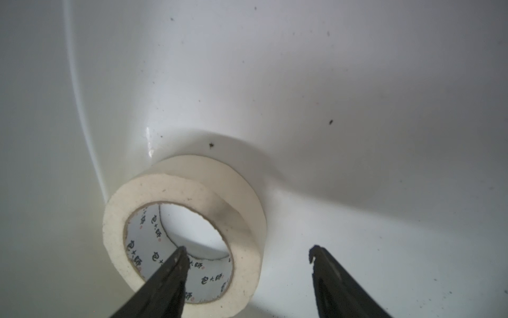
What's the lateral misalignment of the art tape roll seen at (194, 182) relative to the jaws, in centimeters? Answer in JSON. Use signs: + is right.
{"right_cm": -3.4}

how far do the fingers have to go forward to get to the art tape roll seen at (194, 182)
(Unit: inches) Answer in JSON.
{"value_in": 1.0}

